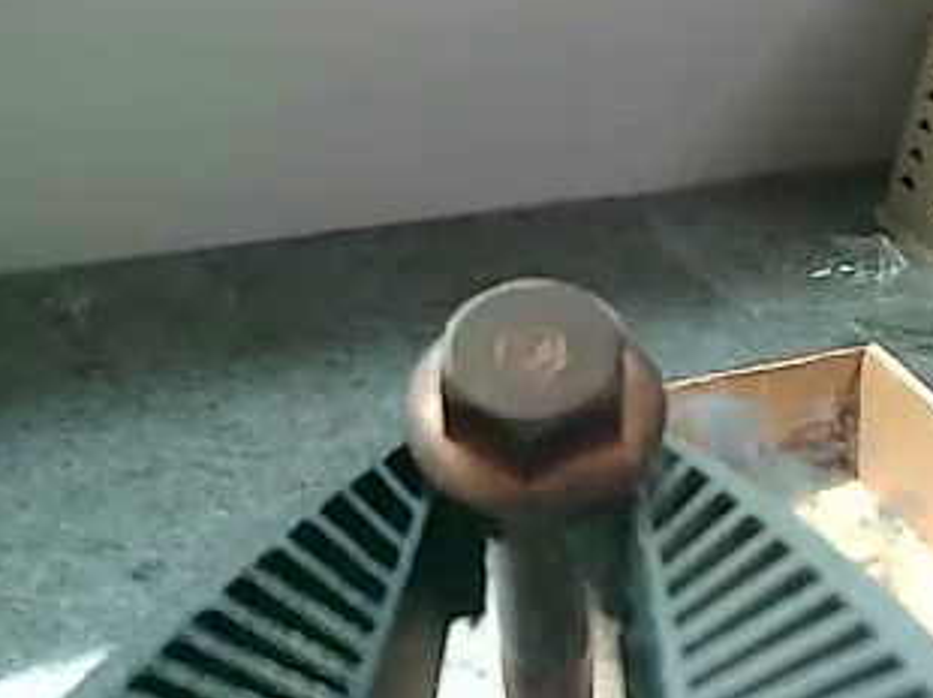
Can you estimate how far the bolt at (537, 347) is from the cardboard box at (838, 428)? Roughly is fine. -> Around 42 centimetres, point to point.
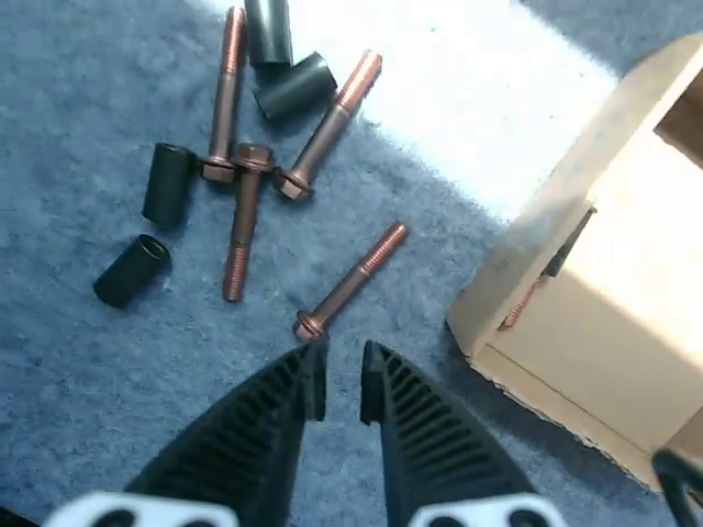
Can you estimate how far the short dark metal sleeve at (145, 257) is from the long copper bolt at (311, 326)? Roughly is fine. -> Around 8 centimetres, point to point.
